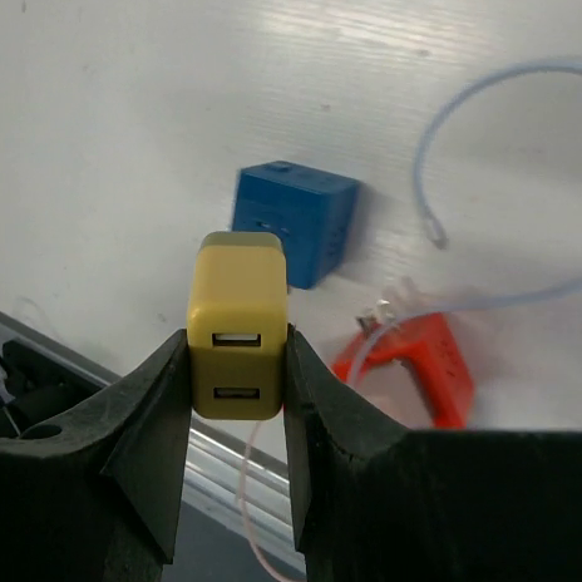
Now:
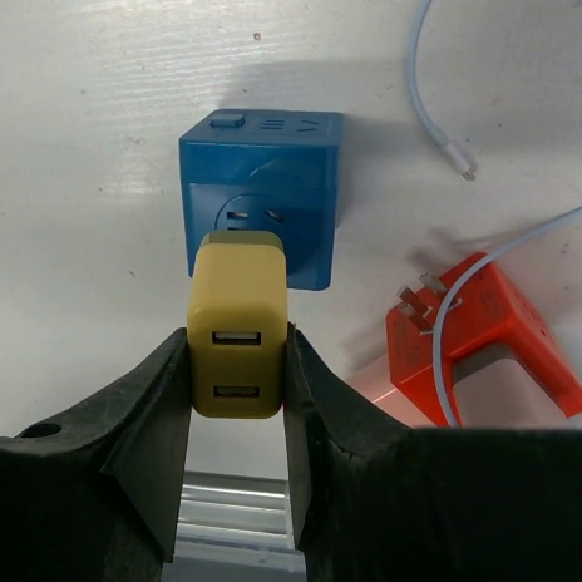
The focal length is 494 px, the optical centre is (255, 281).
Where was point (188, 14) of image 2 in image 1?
[287, 81]
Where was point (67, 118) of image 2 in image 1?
[192, 122]
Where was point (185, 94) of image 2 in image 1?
[269, 130]
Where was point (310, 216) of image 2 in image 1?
[306, 226]
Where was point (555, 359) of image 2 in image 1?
[444, 388]
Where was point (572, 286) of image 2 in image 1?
[500, 358]
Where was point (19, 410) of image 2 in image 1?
[86, 315]
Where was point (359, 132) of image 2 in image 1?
[373, 191]
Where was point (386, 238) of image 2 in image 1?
[373, 273]
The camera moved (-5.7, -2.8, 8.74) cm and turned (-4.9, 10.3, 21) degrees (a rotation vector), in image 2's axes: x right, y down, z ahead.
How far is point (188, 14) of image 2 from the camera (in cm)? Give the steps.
Same point in image 1: (287, 81)
Lens distortion: small
Corrected for the turn = (287, 81) rotated by (4.9, -10.3, -21) degrees = (113, 45)
Parallax in x = 113 − 188 = -75 px
Pixels from centre = 113 − 255 = -142 px
Depth = (focal length × move right − pixels from centre × move ahead) ÷ parallax = (494 × (-5.7) − (-142) × 8.74) ÷ (-75) = (-2815.8 − (-1241.08)) ÷ (-75) = -1574.72 ÷ (-75) = 21.0 cm
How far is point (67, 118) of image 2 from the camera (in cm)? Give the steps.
Same point in image 1: (192, 122)
Lens distortion: small
Corrected for the turn = (192, 122) rotated by (4.9, -10.3, -21) degrees = (31, 118)
Parallax in x = 31 − 67 = -36 px
Pixels from centre = 31 − 255 = -224 px
Depth = (focal length × move right − pixels from centre × move ahead) ÷ parallax = (494 × (-5.7) − (-224) × 8.74) ÷ (-36) = (-2815.8 − (-1957.76)) ÷ (-36) = -858.04 ÷ (-36) = 23.8 cm
